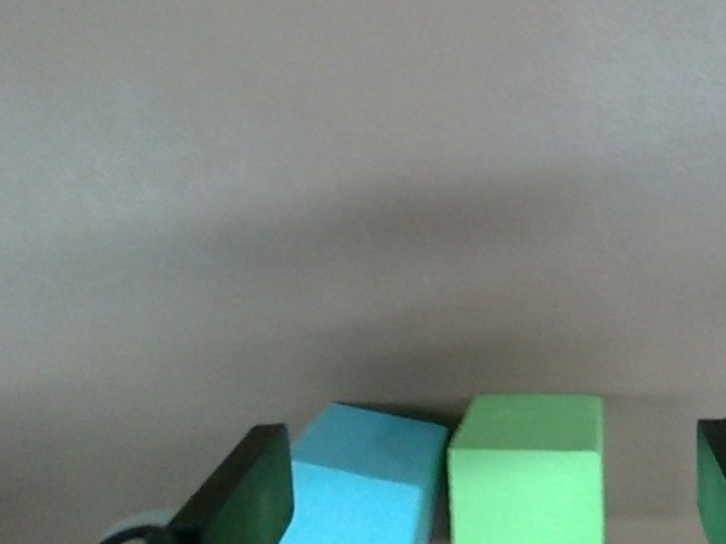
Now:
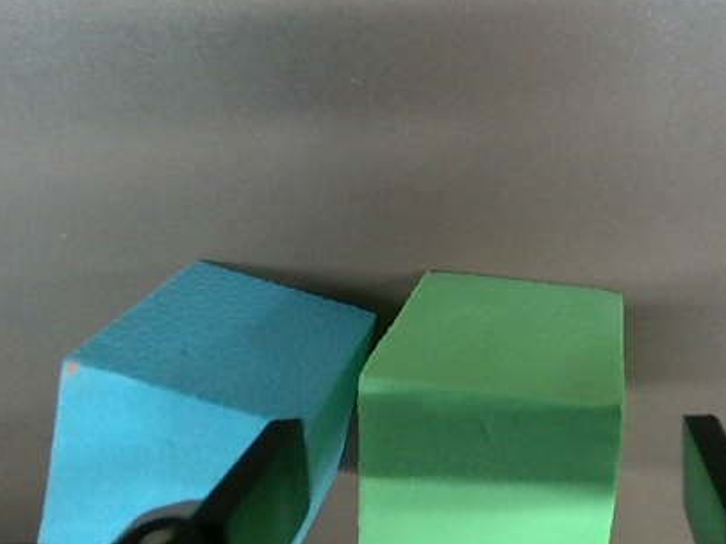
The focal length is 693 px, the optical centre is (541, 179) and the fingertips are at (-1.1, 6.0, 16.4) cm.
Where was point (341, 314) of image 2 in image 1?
[426, 428]
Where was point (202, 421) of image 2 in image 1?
[360, 488]
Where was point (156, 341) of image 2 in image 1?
[324, 446]
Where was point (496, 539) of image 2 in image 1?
out of view
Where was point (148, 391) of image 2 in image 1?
[329, 472]
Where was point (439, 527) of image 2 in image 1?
[500, 542]
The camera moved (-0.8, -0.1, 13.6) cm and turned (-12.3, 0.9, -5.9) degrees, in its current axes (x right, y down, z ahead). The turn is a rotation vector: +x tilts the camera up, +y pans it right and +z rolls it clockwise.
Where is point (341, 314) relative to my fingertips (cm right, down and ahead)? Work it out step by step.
Match in image 1: (426, 428)
Lens distortion: small
With the camera's turn undone = (426, 428) rotated by (12.3, -0.9, 5.9) degrees = (404, 258)
Shift in x = 404 − 341 = 63 px
Pixels from centre = 404 − 541 = -137 px
Depth = (focal length × move right − pixels from centre × move ahead) / shift = (693 × (-0.8) − (-137) × 13.6) / 63 = (-554.4 − (-1863.2)) / 63 = 1308.8 / 63 = 20.8 cm
Right of the camera = (x − centre x) × depth / focal length = (341 − 541) × 20.8 / 693 = -6.0 cm
Down from the camera = (y − centre y) × depth / focal length = (314 − 179) × 20.8 / 693 = 4.1 cm
From the fingertips = (right, down, depth) − fingertips = (-6.0, 4.1, 20.8) − (-1.1, 6.0, 16.4) = (-4.9, -1.9, 4.4) cm
Is that point where the fingertips would close? no
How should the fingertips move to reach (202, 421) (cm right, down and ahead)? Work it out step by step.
Match in image 1: (360, 488)
Lens distortion: small
With the camera's turn undone = (360, 488) rotated by (12.3, -0.9, 5.9) degrees = (339, 305)
Shift in x = 339 − 202 = 137 px
Pixels from centre = 339 − 541 = -202 px
Depth = (focal length × move right − pixels from centre × move ahead) / shift = (693 × (-0.8) − (-202) × 13.6) / 137 = (-554.4 − (-2747.2)) / 137 = 2192.8 / 137 = 16.0 cm
Right of the camera = (x − centre x) × depth / focal length = (202 − 541) × 16.0 / 693 = -7.8 cm
Down from the camera = (y − centre y) × depth / focal length = (421 − 179) × 16.0 / 693 = 5.6 cm
From the fingertips = (right, down, depth) − fingertips = (-7.8, 5.6, 16.0) − (-1.1, 6.0, 16.4) = (-6.7, -0.4, -0.4) cm
Is that point where the fingertips would close? no
